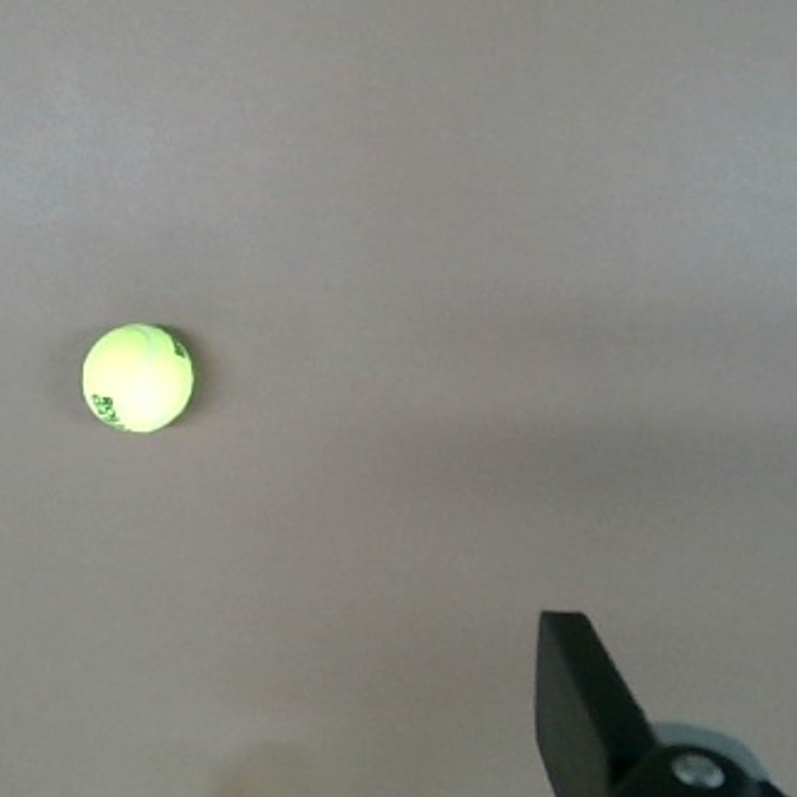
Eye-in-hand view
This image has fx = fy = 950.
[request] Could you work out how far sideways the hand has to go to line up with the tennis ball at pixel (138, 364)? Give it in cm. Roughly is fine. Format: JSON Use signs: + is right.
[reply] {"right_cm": -10}
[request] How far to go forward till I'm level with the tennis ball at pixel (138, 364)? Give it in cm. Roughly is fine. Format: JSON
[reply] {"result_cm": 42}
